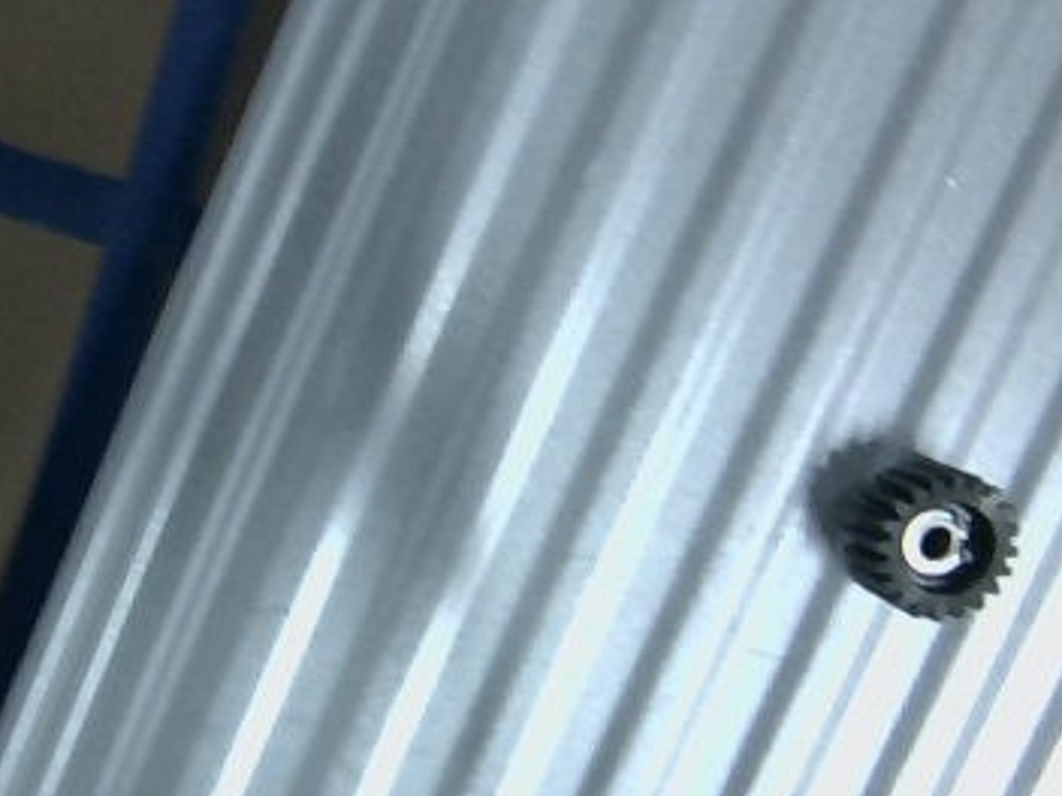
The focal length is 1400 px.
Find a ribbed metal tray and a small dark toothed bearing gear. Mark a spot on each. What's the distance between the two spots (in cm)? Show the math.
Ribbed metal tray: pixel (767, 91), depth ≈ 19.8 cm
Small dark toothed bearing gear: pixel (927, 535), depth ≈ 19.7 cm
Difference in the image plane ≈ 6.6 cm
Depth difference = 19.8 − 19.7 = 0.1 cm
Total distance = √(difference in the image plane² + depth difference²) = √(6.6² + 0.1²) = 6.6 cm
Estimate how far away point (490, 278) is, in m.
0.20
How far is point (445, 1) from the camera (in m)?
0.20
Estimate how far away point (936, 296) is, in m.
0.20
